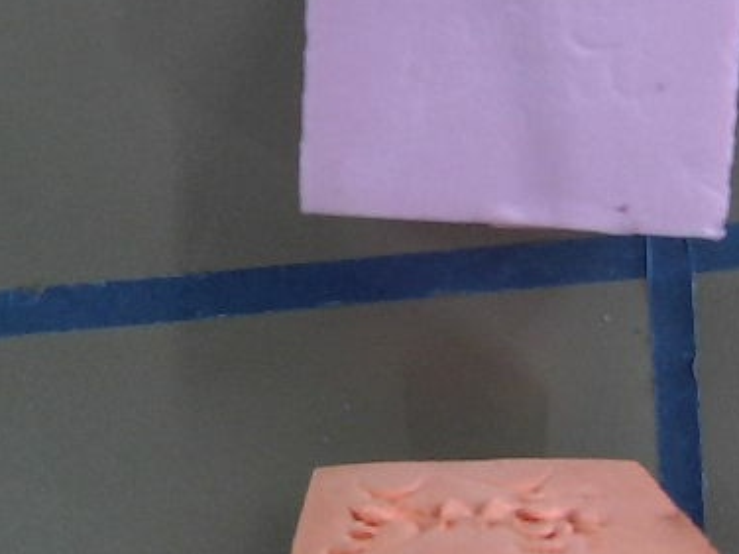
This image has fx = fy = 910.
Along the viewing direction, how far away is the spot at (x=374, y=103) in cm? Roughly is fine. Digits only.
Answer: 13
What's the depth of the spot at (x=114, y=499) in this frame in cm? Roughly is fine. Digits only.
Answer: 20
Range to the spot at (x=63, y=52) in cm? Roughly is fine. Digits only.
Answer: 19
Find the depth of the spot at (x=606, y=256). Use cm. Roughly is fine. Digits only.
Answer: 19
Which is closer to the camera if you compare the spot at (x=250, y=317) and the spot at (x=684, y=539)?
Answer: spot at (x=684, y=539)
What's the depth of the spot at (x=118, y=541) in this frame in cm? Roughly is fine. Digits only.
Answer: 20
